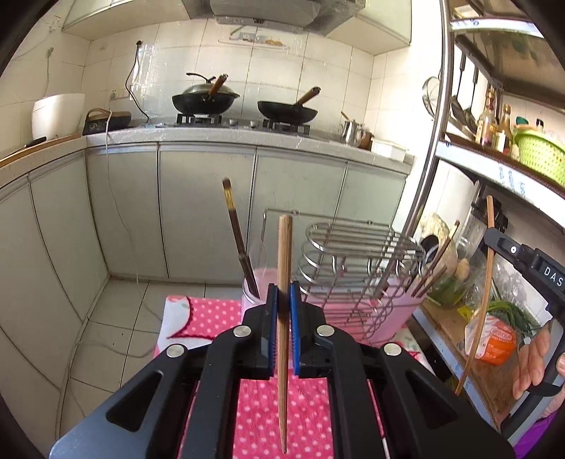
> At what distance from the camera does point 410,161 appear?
947 millimeters
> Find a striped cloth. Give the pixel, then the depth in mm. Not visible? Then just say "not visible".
not visible
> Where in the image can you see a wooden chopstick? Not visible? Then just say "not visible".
284,254
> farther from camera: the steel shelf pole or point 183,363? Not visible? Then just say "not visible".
The steel shelf pole
